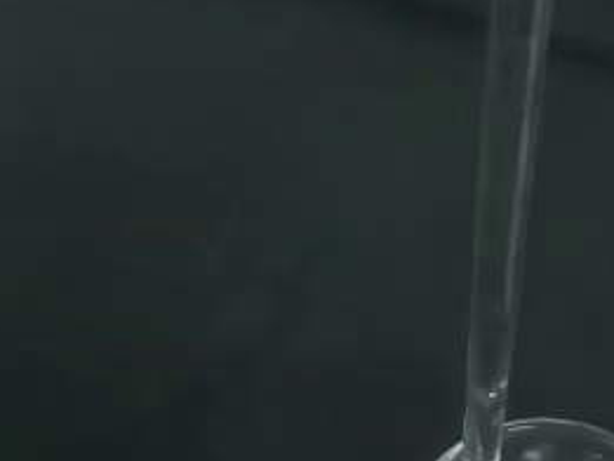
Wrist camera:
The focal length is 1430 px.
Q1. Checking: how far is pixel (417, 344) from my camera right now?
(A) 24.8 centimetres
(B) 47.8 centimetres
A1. B

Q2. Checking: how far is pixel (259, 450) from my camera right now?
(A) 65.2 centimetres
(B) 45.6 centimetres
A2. B

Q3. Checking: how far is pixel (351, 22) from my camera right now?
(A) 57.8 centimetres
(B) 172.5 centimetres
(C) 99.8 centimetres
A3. A

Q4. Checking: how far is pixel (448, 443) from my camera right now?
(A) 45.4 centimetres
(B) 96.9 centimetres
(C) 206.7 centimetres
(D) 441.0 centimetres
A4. A

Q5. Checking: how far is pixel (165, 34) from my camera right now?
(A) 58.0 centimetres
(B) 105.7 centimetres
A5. A

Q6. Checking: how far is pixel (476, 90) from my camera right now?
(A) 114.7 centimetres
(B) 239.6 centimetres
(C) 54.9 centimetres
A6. C

